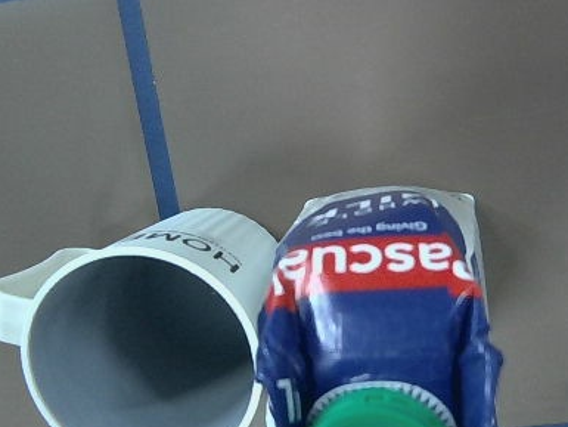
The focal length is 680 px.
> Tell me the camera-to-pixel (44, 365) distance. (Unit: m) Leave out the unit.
0.251
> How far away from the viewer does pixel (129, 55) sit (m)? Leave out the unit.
0.313
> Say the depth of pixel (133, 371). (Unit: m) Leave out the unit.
0.296
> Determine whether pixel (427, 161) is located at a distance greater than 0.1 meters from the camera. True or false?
True.
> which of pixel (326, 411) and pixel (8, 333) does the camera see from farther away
pixel (8, 333)
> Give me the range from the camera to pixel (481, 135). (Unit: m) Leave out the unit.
0.291
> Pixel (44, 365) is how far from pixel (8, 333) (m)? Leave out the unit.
0.019
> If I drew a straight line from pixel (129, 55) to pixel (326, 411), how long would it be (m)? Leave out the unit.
0.229
